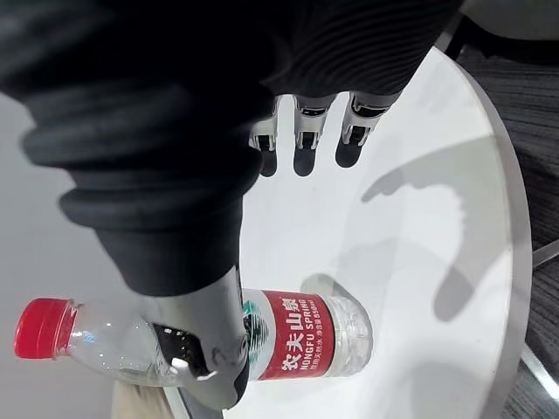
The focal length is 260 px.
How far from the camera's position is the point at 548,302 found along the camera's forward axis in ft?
1.836

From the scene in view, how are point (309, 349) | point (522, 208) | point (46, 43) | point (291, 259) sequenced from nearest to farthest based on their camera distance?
point (46, 43) < point (522, 208) < point (309, 349) < point (291, 259)

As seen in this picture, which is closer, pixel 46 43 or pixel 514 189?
pixel 46 43

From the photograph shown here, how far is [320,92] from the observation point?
0.081 m

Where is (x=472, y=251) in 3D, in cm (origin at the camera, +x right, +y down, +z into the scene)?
(10.8, 1.8, 14.1)

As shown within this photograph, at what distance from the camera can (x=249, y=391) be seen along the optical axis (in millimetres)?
336

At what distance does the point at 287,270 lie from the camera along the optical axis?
1.032 feet

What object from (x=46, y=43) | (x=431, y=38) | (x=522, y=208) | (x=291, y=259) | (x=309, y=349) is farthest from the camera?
(x=291, y=259)

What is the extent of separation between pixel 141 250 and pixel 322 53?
0.197 feet

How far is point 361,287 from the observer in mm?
206

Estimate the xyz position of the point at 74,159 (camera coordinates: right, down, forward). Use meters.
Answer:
(-0.034, -0.010, 0.045)

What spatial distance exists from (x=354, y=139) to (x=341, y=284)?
0.429 feet

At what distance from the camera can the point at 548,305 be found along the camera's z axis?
55.8 cm

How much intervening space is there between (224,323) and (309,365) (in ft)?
0.473

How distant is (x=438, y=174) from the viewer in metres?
0.168

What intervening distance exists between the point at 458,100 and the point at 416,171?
0.048m

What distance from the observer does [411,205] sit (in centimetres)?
18.0

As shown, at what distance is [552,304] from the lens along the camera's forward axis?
0.553 metres

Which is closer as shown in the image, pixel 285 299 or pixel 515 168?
pixel 515 168

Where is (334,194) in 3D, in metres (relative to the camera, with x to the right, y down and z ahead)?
(0.061, -0.024, 0.260)

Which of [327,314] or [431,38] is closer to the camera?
[431,38]

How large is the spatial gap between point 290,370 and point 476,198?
156 millimetres

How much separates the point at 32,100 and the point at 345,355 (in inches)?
8.51
